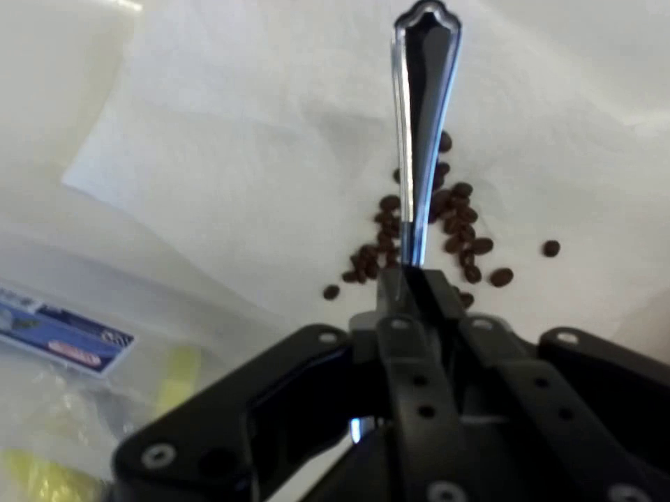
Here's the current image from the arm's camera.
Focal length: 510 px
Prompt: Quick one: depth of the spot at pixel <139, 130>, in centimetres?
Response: That's 24 centimetres.

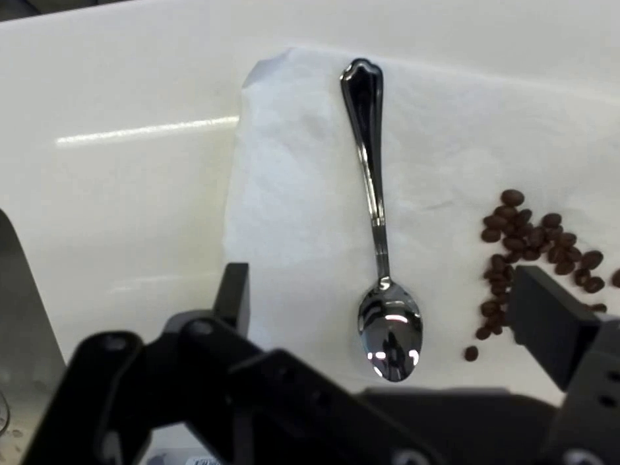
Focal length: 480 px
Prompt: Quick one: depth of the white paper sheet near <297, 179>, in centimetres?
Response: That's 24 centimetres.

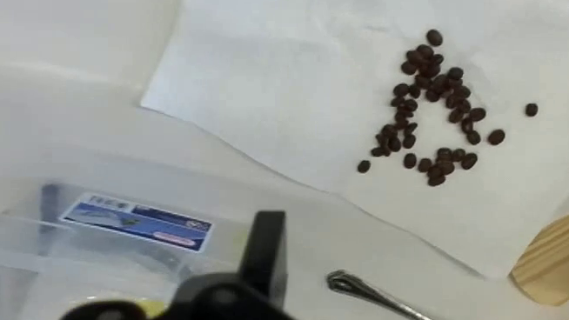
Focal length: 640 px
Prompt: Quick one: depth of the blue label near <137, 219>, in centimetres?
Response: That's 43 centimetres.

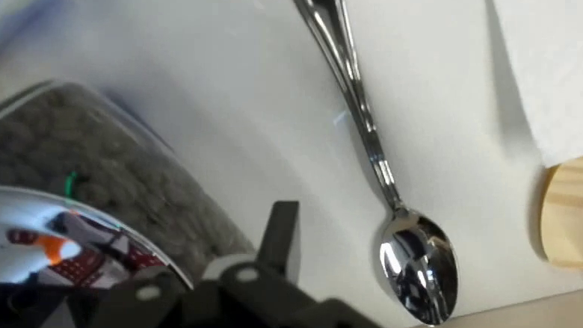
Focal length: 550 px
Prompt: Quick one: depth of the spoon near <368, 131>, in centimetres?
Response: That's 24 centimetres.

